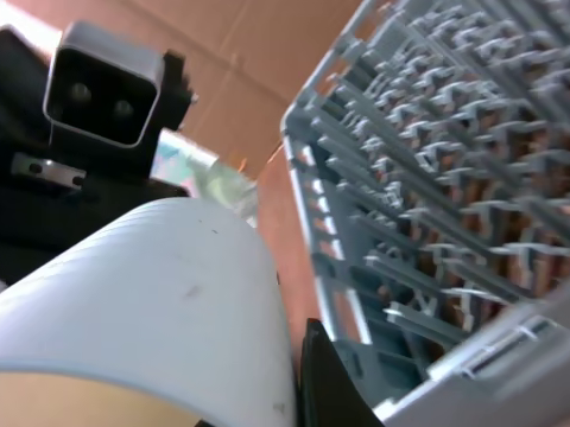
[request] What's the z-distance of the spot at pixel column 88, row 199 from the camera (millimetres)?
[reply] About 195 mm.
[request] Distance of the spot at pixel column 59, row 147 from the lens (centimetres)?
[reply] About 19.1 cm from the camera.
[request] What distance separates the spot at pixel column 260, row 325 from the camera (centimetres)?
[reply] I'd estimate 8.0 cm.
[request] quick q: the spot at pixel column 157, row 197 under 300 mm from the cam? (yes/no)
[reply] yes
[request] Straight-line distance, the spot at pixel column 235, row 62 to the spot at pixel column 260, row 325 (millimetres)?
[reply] I'd say 756 mm.
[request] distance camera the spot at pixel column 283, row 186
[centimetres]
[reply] About 77.3 cm from the camera.
